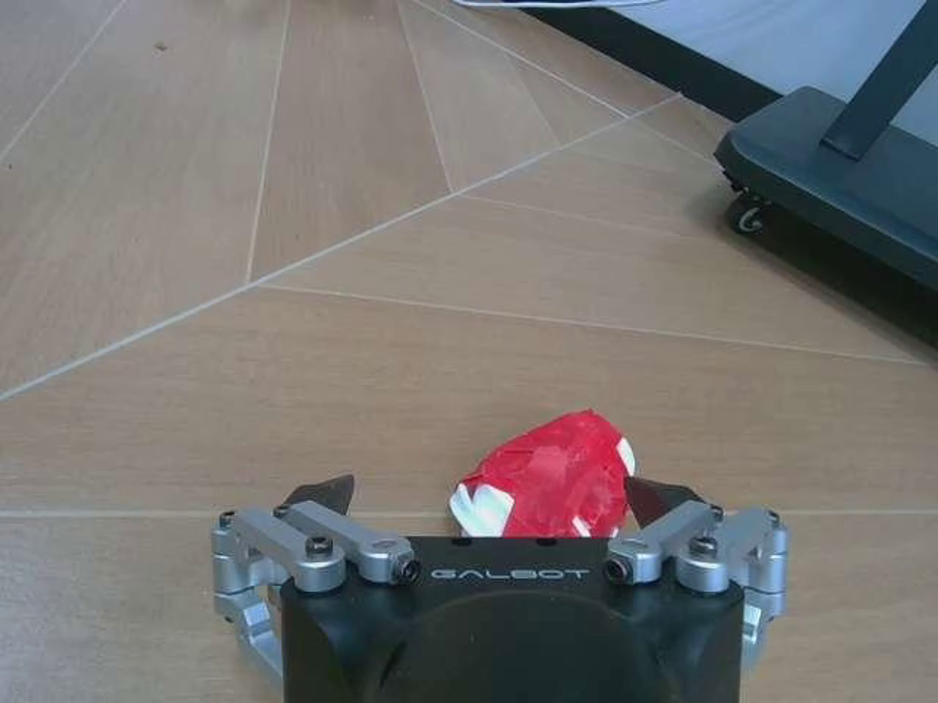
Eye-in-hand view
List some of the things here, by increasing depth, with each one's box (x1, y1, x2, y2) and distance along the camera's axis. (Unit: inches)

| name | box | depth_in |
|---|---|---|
| red and white bag | [450, 410, 636, 538] | 9.5 |
| black wheeled stand | [715, 0, 938, 290] | 20.2 |

